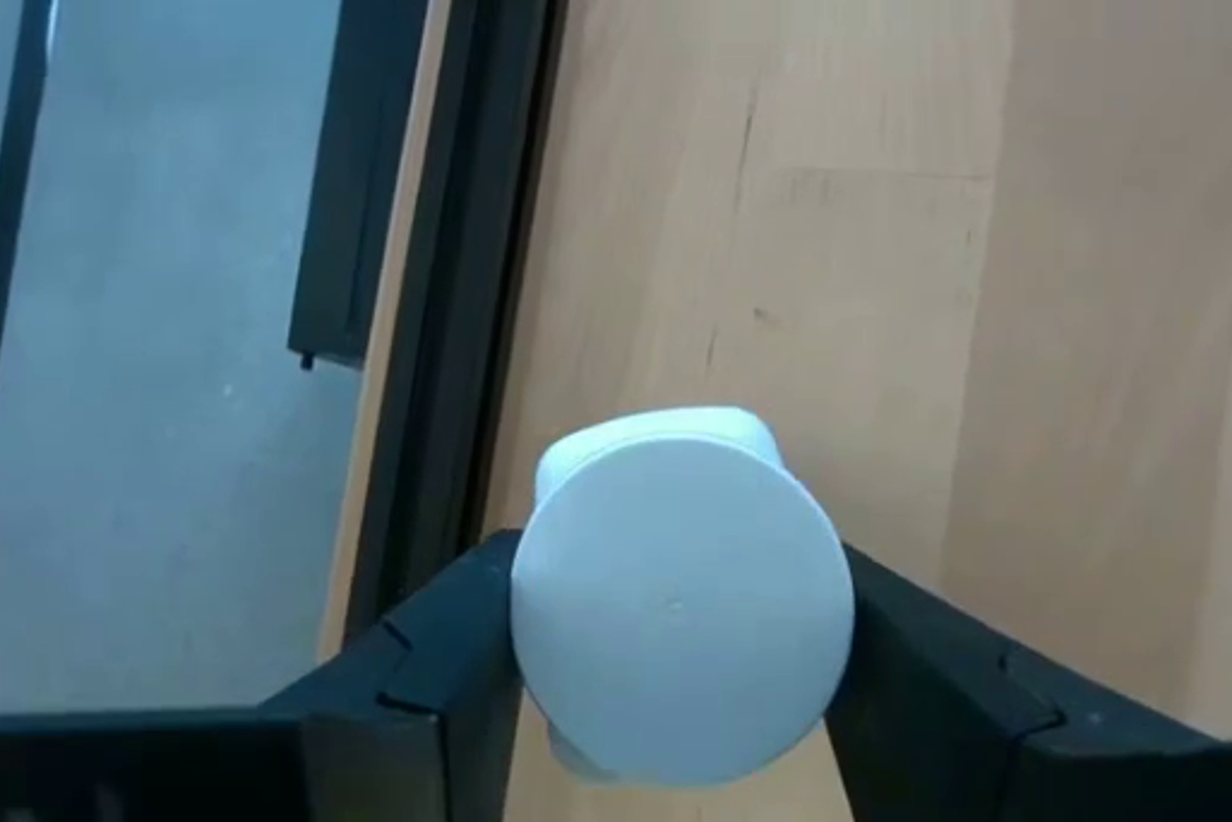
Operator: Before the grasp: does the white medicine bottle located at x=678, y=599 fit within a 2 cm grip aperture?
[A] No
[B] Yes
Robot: A
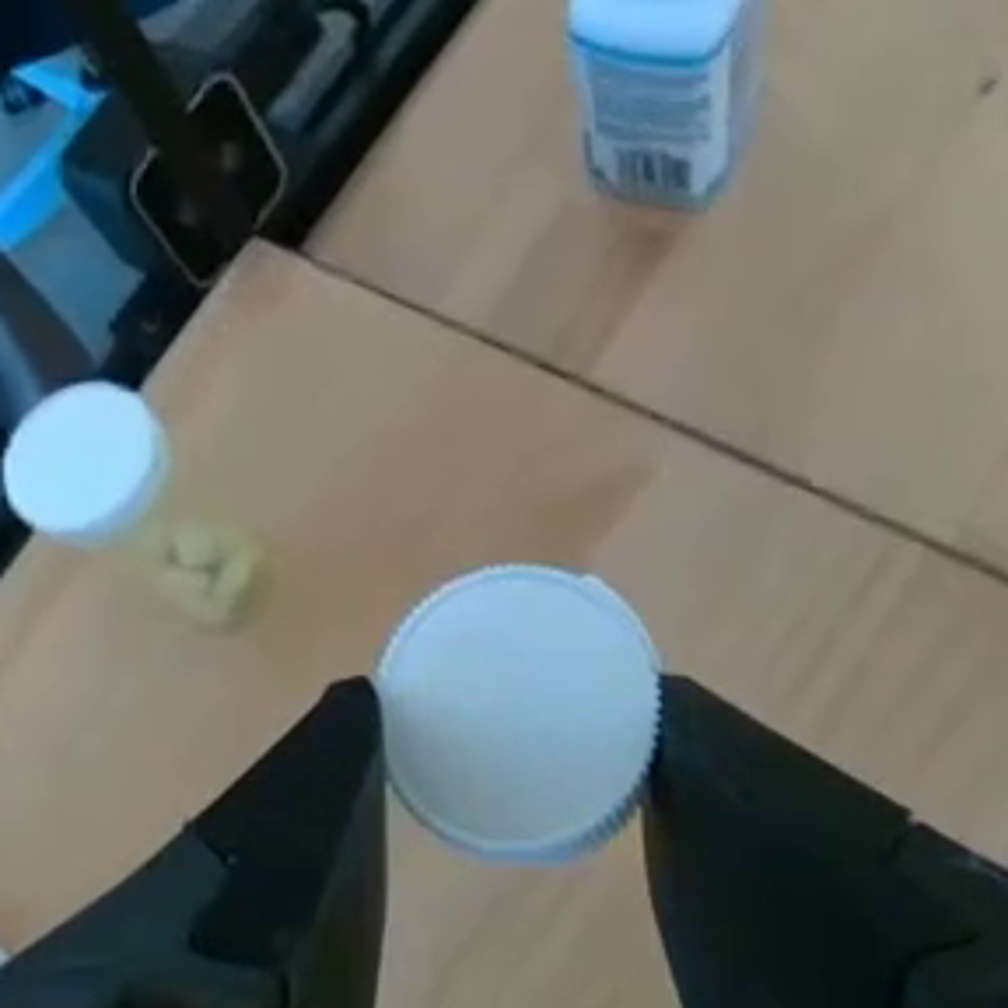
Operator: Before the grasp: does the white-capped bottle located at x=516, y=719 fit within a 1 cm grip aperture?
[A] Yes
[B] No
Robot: B
